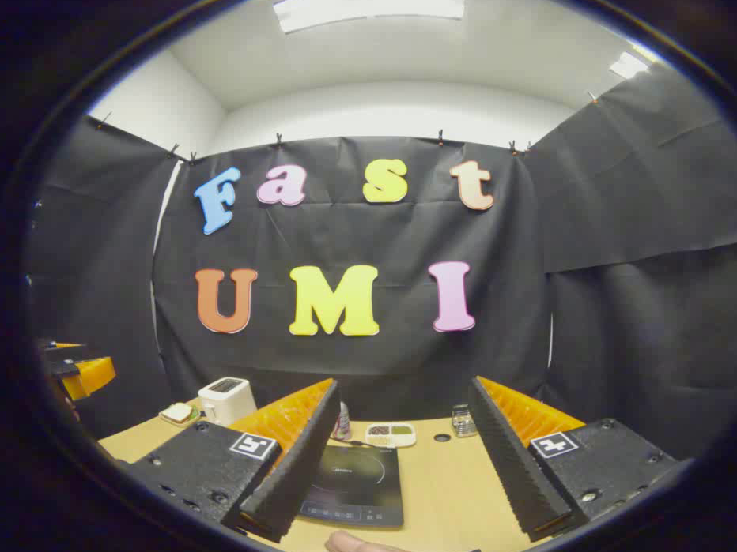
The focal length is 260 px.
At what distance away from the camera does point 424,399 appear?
88.4cm

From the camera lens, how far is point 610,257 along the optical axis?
516mm

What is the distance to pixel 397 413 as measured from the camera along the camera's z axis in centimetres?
88.3

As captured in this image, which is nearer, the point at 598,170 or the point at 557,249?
the point at 598,170

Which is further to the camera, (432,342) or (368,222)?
(368,222)

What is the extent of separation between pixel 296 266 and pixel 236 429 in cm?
98.0

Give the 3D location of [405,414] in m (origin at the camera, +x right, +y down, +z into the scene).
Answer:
(0.132, 0.633, 0.880)

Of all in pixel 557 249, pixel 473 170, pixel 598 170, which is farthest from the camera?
pixel 473 170

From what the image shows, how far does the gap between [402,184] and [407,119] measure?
0.541 meters

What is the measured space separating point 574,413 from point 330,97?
2.243 meters

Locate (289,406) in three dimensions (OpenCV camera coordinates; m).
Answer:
(-0.043, 0.075, 0.111)

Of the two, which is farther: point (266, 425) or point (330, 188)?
point (330, 188)

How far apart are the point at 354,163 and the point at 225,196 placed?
0.660 metres

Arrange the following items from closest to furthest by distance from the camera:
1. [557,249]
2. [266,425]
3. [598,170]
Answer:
[266,425], [598,170], [557,249]

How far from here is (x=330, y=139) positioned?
1.122m

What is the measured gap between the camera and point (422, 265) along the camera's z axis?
0.980 metres

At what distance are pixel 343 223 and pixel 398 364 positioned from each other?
2.228 feet

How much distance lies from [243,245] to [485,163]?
3.967ft

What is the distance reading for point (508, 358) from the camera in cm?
85.0

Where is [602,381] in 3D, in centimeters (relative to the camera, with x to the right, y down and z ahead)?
(74.3, 38.8, 48.4)

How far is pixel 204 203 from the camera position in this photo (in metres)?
1.057

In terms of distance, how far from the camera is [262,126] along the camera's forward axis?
1174 mm

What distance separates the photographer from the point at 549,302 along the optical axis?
2.757ft
